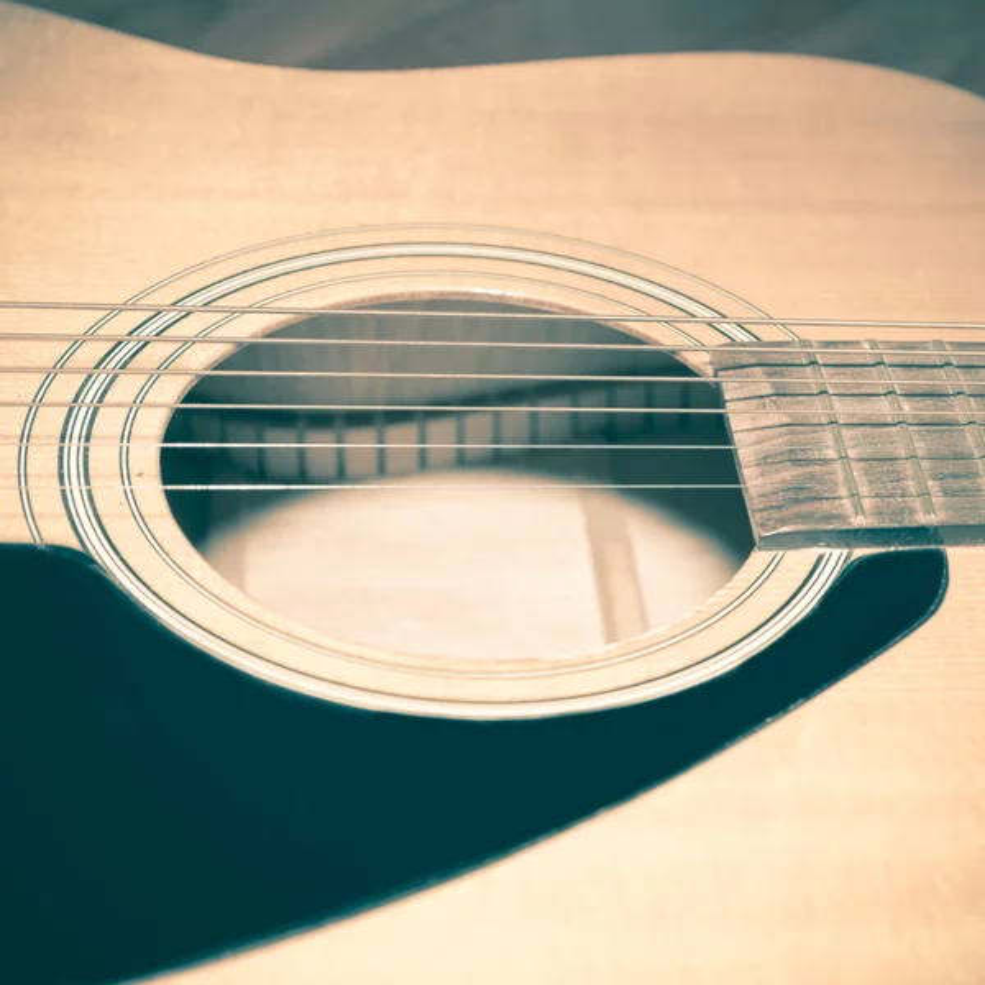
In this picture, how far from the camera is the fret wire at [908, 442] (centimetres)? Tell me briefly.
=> I'd say 37.3 centimetres.
